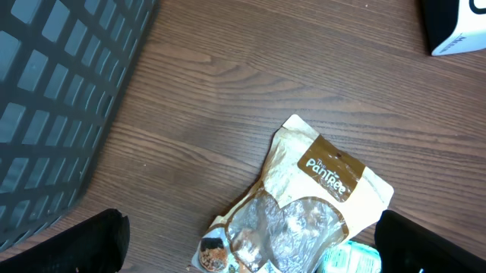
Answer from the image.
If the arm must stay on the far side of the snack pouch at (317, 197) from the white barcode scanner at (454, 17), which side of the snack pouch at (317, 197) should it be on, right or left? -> left
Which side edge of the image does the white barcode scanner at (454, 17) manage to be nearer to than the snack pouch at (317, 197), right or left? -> right
